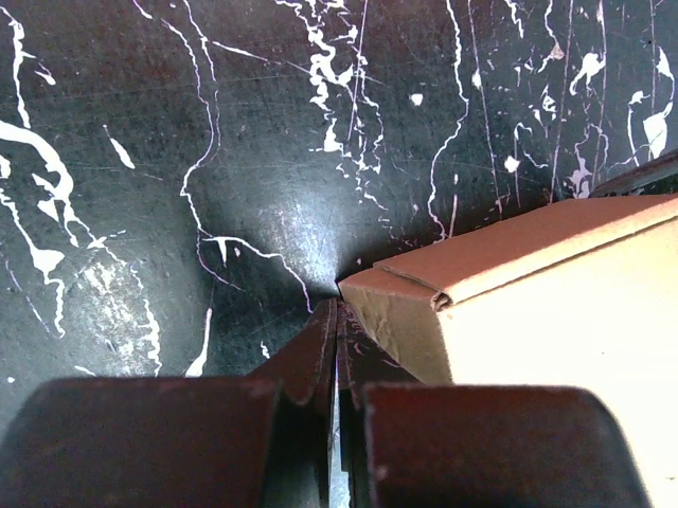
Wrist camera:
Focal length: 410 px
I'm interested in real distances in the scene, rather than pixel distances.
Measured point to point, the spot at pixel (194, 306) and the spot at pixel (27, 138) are 69 millimeters apart.
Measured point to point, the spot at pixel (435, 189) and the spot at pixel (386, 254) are 32 millimeters apart.
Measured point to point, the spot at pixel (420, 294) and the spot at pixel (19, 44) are 132 millimeters apart.
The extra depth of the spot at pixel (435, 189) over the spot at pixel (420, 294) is 50 millimeters.
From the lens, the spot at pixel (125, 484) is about 29 millimeters away.
